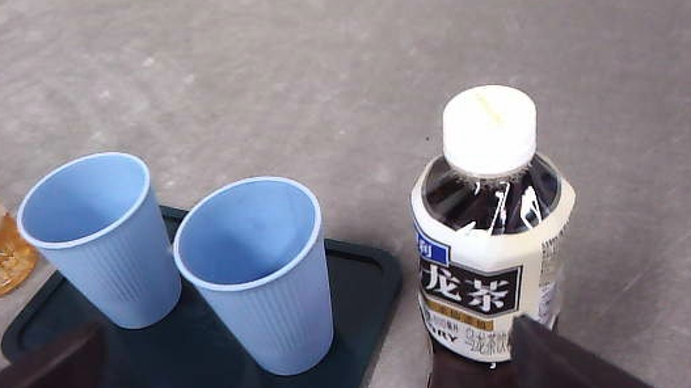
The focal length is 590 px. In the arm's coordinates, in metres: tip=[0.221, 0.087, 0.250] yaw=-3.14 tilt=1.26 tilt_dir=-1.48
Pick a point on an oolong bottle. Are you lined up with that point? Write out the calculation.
Oolong bottle: at (488, 277)
Spot straight below the gripper: below the picture
Error right in the picture ~ 0.049 m
Error up in the picture ~ 0.073 m
Picture right, in the arm's axes = (cos(yaw), sin(yaw)) = (cos(-3.14), sin(-3.14)) = (-1.000, -0.002)
Picture up, in the arm's axes = (-sin(yaw), cos(yaw)) = (0.002, -1.000)
Move = error right * picture right + error up * picture up = 0.049 * (-1.000, -0.002) + 0.073 * (0.002, -1.000) = (-0.049, -0.073) m
Target = tip + move = (0.221, 0.087) + (-0.049, -0.073) = (0.172, 0.014) m
Length of the move = sqrt((-0.049)**2 + (-0.073)**2) = 0.088 m
Lined up (within 0.02 m)? 0.088 >= 0.02, so no
